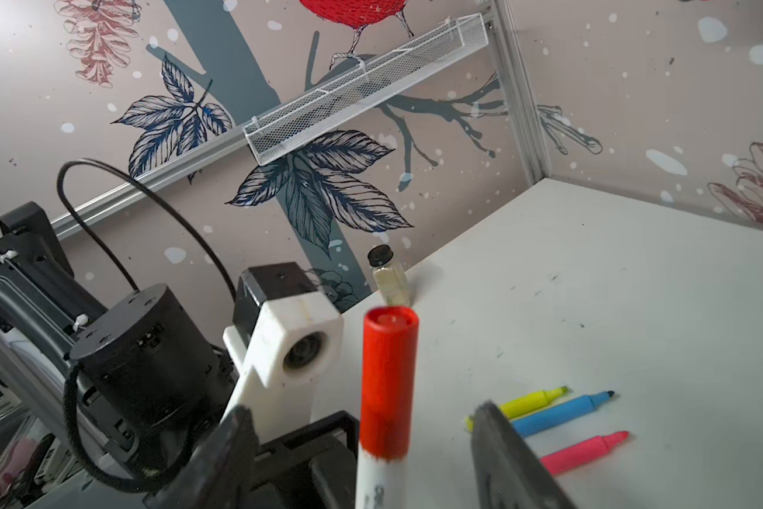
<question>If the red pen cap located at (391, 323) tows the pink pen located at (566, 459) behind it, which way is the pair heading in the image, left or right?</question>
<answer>left</answer>
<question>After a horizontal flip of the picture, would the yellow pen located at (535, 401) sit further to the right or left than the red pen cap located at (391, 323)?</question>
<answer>left</answer>
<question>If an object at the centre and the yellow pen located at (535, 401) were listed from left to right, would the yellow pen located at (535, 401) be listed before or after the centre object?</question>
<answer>after</answer>
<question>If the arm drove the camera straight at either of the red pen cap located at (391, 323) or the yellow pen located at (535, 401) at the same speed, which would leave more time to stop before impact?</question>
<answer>the yellow pen</answer>
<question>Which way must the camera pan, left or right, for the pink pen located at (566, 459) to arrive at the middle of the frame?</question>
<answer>right</answer>
